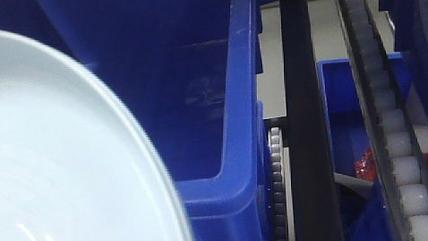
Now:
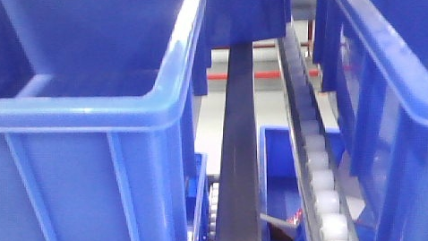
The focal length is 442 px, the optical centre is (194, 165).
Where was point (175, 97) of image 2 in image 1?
[250, 175]
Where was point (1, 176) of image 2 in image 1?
out of view
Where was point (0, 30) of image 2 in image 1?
[37, 27]
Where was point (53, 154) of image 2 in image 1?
hidden
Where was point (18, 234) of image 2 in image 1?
out of view
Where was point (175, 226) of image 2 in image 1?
out of view
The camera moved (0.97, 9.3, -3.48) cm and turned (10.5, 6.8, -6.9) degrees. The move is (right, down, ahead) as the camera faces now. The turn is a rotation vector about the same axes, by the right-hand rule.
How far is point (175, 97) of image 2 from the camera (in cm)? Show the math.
In image 1: (250, 175)
Lens distortion: small
With the camera's turn undone = (250, 175) rotated by (-10.5, -6.8, 6.9) degrees = (191, 260)
Shift in y = 260 - 97 = 163 px
Pixels from centre = 260 - 165 = 95 px
Depth = (focal length · move down - pixels from centre · move ahead) / shift = (442 · 9.3 - 95 · (-3.48)) / 163 = (4110.6 - (-330.6)) / 163 = 4441.2 / 163 = 27.2 cm
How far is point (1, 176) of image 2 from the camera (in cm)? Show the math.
In image 1: out of view, so can't triangulate
Depth by eye ≈ 31.3 cm
